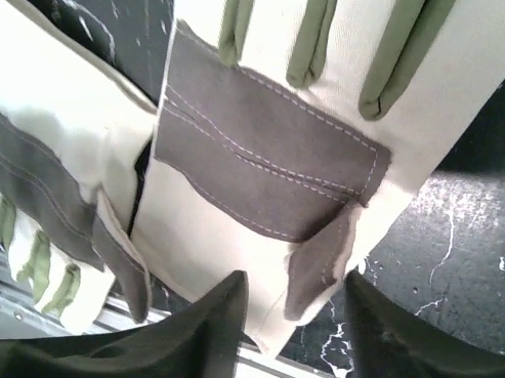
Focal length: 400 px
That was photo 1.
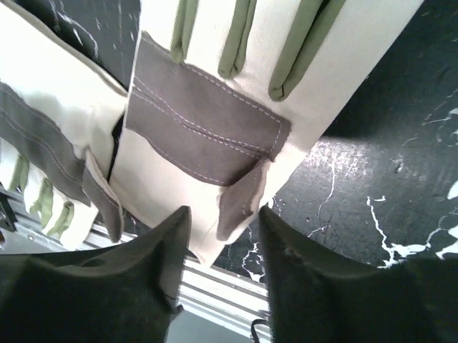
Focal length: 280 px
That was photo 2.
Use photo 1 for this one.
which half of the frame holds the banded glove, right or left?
Left.
